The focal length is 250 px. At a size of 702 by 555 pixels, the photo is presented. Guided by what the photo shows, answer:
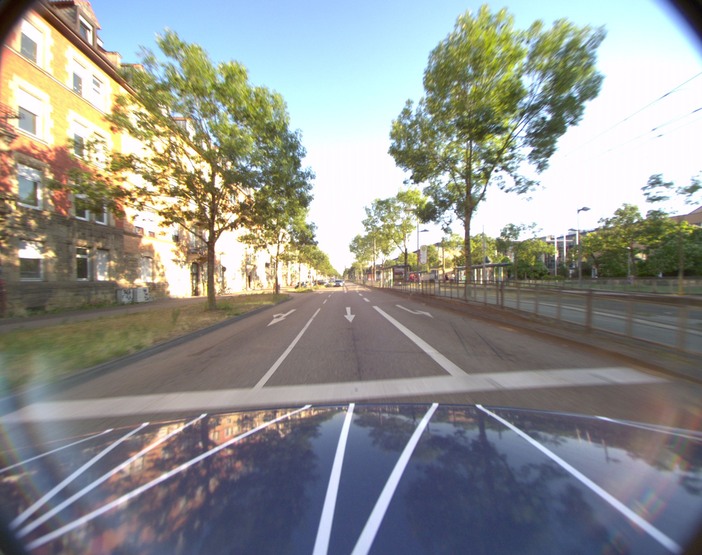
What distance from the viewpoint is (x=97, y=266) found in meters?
15.0

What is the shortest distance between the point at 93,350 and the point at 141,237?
53.5 ft

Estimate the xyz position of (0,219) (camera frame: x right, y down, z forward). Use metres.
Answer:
(-14.05, -2.41, 9.83)

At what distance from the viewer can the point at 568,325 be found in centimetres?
663

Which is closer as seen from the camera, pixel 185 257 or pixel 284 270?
pixel 185 257

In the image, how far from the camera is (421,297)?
1599 cm

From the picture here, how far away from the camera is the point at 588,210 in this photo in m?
18.0

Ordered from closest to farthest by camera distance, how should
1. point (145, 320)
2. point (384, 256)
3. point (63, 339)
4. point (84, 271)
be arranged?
point (63, 339)
point (145, 320)
point (84, 271)
point (384, 256)

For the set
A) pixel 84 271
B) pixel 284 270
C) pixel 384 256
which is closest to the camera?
pixel 84 271

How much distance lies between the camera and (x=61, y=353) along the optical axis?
5121mm

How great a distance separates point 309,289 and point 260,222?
20.7 meters

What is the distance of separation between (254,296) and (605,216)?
3612cm

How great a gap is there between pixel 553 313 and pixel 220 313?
1310 cm

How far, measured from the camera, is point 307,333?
7896mm

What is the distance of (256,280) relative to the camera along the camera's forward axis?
1654 inches

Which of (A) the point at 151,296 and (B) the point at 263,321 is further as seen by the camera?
(A) the point at 151,296

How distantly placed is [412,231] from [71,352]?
71.8ft

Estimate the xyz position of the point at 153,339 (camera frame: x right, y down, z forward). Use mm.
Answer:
(-5274, 1579, 6525)

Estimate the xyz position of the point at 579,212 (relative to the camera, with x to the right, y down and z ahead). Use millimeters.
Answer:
(16645, -4973, 18060)

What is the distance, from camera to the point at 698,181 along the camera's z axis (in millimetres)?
11778

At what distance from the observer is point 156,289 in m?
19.3

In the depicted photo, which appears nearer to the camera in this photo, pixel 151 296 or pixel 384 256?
pixel 151 296

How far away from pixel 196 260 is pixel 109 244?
7.94m
